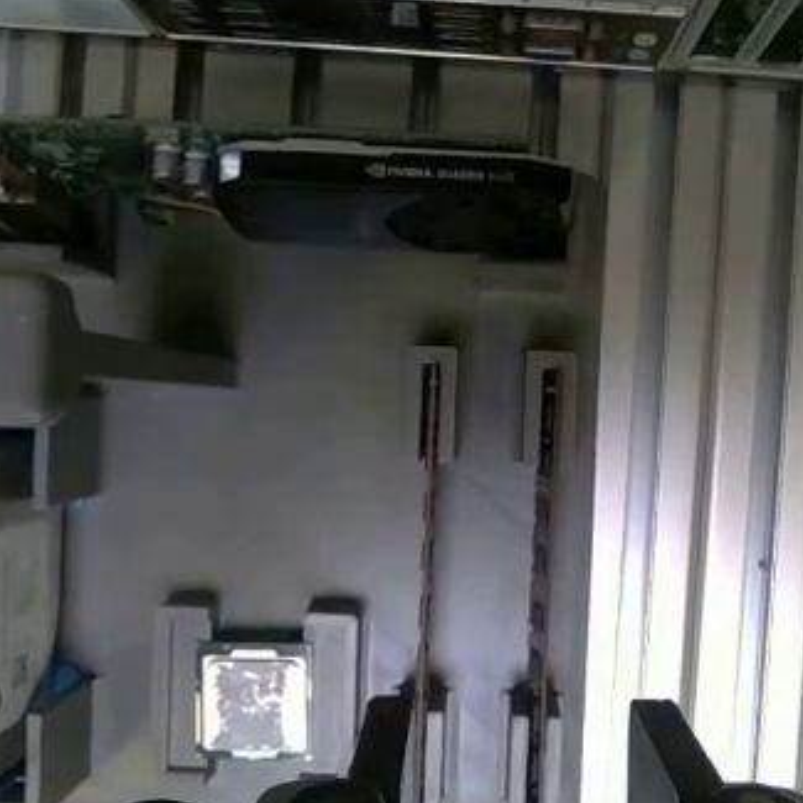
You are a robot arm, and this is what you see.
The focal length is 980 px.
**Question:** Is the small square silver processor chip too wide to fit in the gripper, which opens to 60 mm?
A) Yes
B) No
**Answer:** B)

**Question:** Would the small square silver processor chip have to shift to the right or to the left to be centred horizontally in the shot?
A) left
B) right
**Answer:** B)

